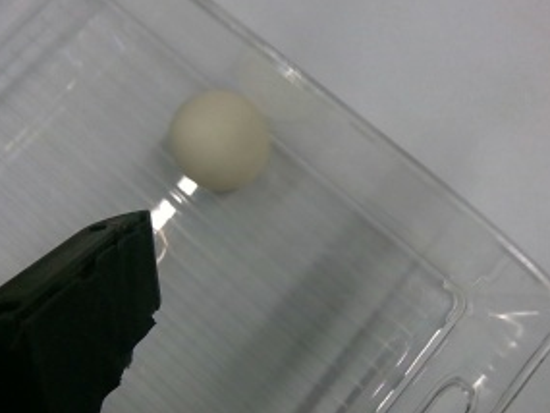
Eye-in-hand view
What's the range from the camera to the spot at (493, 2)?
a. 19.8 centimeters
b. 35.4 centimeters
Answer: a
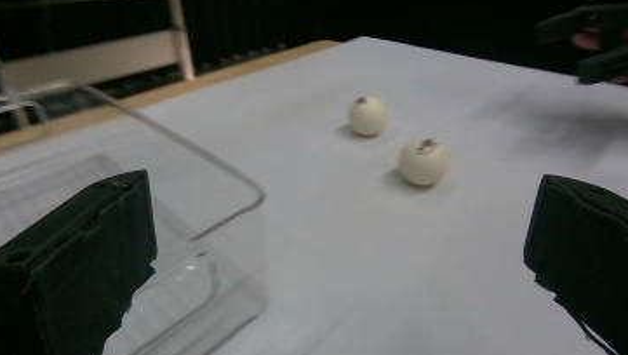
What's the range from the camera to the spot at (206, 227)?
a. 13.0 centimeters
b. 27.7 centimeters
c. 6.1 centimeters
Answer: b
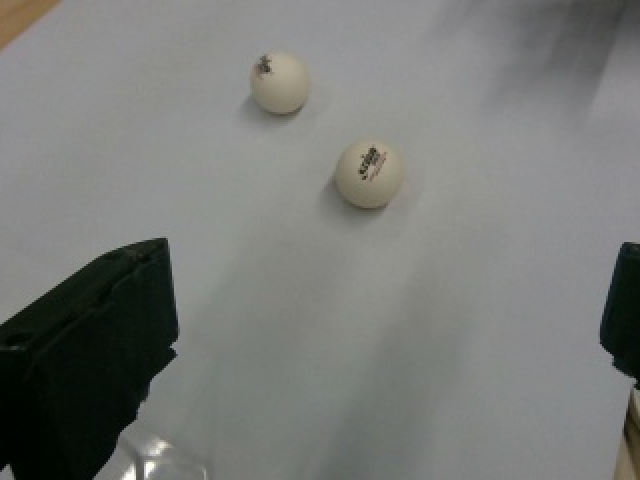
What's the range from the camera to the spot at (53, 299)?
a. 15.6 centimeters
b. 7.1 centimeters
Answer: b
